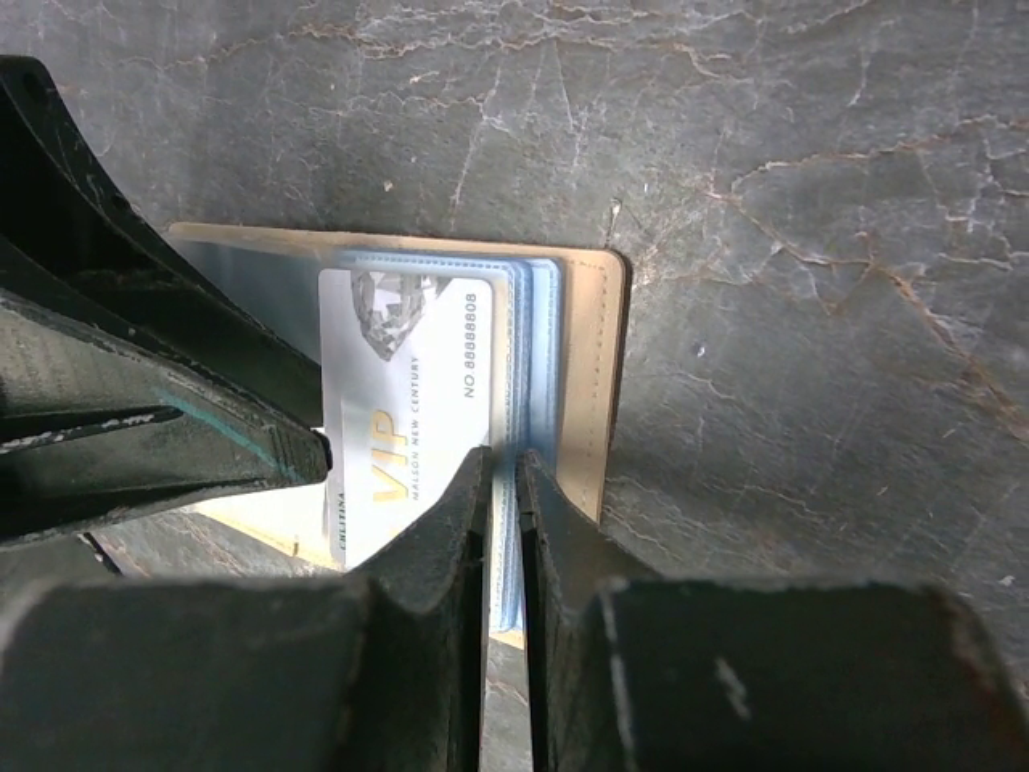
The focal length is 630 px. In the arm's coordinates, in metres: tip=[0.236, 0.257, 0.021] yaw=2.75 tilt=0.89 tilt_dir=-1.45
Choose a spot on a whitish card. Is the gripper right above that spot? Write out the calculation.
Whitish card: at (405, 336)
Going straight down, the gripper lands at: (527, 452)
Gap right in the image ≈ -0.026 m
Gap up in the image ≈ 0.029 m
Image right, in the arm's axes = (cos(yaw), sin(yaw)) = (cos(2.75), sin(2.75)) = (-0.924, 0.382)
Image up, in the arm's axes = (-sin(yaw), cos(yaw)) = (-0.382, -0.924)
Move = gap right × image right + gap up × image up = -0.026 × (-0.924, 0.382) + 0.029 × (-0.382, -0.924) = (0.013, -0.037) m
Target = tip + move = (0.236, 0.257) + (0.013, -0.037) = (0.249, 0.220) m
Distance to move = √(0.013² + (-0.037)²) = 0.039 m
Lined up (within 0.02 m)? 0.039 ≥ 0.02, so no
